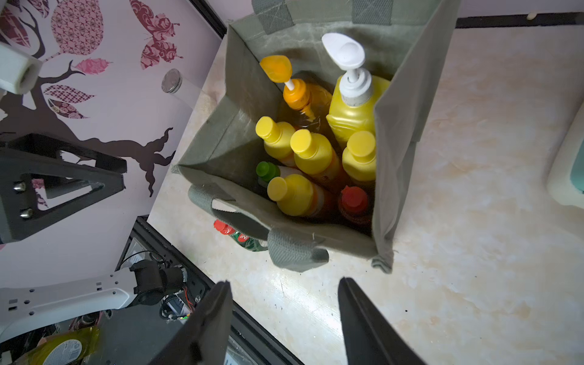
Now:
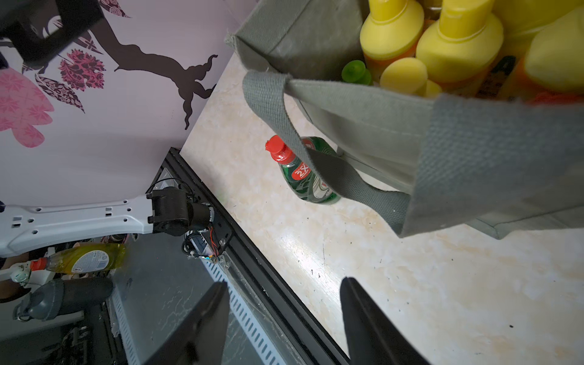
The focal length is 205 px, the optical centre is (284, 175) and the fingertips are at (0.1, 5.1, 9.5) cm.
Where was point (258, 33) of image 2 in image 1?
[195, 156]
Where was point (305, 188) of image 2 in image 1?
[251, 244]
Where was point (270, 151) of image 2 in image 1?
[217, 228]
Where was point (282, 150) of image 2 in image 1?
[225, 227]
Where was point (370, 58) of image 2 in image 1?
[272, 157]
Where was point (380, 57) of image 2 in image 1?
[277, 158]
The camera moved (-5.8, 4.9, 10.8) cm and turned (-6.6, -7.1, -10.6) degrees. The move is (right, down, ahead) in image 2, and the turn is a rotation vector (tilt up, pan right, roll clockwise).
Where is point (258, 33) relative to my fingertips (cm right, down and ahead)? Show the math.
In image 1: (195, 156)
Lens distortion: small, but non-square pixels can throw off triangulation
Estimated depth ≈ 16.2 cm
Right of the camera ≈ -2.1 cm
Down from the camera ≈ -10.5 cm
Offset = (right, down, depth) - fingertips = (-2.1, -10.5, 16.2) - (0.1, 5.1, 9.5) = (-2.2, -15.6, 6.7) cm
Between the fingers? no
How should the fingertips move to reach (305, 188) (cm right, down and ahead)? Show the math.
In image 1: (251, 244)
Lens distortion: small
With the camera's turn undone = (251, 244) rotated by (6.6, 7.1, 10.6) degrees = (268, 213)
Shift in x = 268 - 305 = -37 px
Pixels from centre = 268 - 284 = -16 px
Depth = (focal length * move right - pixels from centre * move ahead) / shift = (205 * (-5.8) - (-16) * 10.8) / (-37) = (-1189 - (-172.8)) / (-37) = -1016.2 / (-37) = 27.5 cm
Right of the camera ≈ 2.8 cm
Down from the camera ≈ 1.6 cm
Offset = (right, down, depth) - fingertips = (2.8, 1.6, 27.5) - (0.1, 5.1, 9.5) = (2.7, -3.5, 18.0) cm
Between the fingers? no
